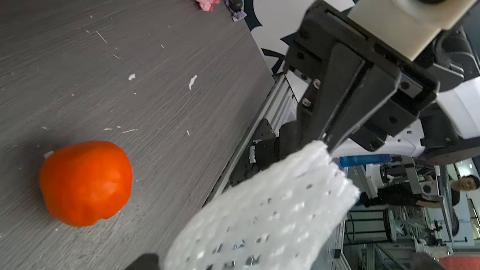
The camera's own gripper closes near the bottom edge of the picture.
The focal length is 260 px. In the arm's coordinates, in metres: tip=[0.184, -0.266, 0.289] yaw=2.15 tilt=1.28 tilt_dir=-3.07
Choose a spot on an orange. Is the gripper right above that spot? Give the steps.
Orange: pixel (87, 171)
Where the gripper would land: (278, 269)
Offset right in the image ≈ 0.005 m (measured in the arm's xy plane; from this camera angle, the point appears left of the landing spot)
Offset up in the image ≈ 0.077 m
Image right, in the arm's axes = (cos(yaw), sin(yaw)) = (cos(2.15), sin(2.15)) = (-0.547, 0.837)
Image up, in the arm's axes = (-sin(yaw), cos(yaw)) = (-0.837, -0.547)
Move = offset right * image right + offset up * image up = 0.005 * (-0.547, 0.837) + 0.077 * (-0.837, -0.547) = (-0.067, -0.038) m
Goal = tip + move = (0.184, -0.266) + (-0.067, -0.038) = (0.117, -0.304) m
Distance to move = sqrt((-0.067)^2 + (-0.038)^2) = 0.077 m
Lined up (within 0.02 m)? 0.077 >= 0.02, so no
